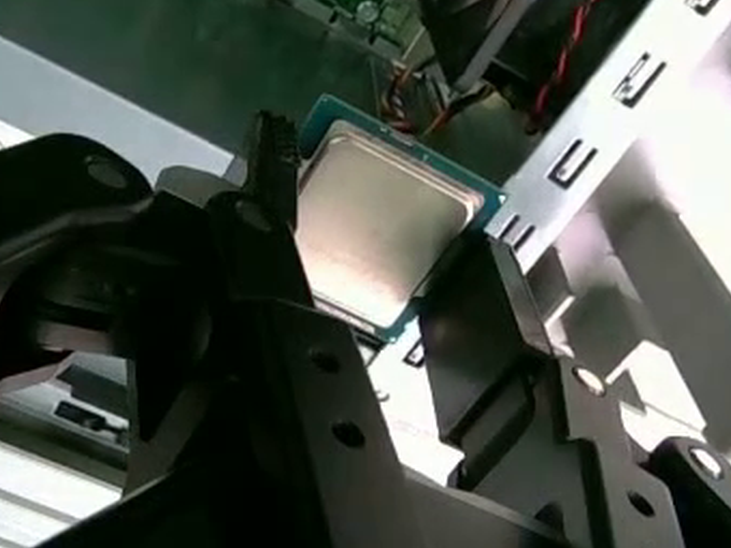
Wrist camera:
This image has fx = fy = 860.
Question: Depth estimate for the surface at column 480, row 16, please. Use inches.
Answer: Looks like 8.6 in.

Question: Please determine whether the surface at column 54, row 450 is closer to the camera than the surface at column 600, row 460. Answer yes or no.
Answer: no

Question: What's the camera depth reading for the surface at column 459, row 390 (inches)?
Answer: It's roughly 5.5 in from the lens.

Question: Compare the surface at column 467, row 205 with the surface at column 52, row 205: which one is closer to the camera?
Answer: The surface at column 52, row 205.

Question: Say the depth of the surface at column 390, row 44. Use inches.
Answer: Close to 13.3 in.

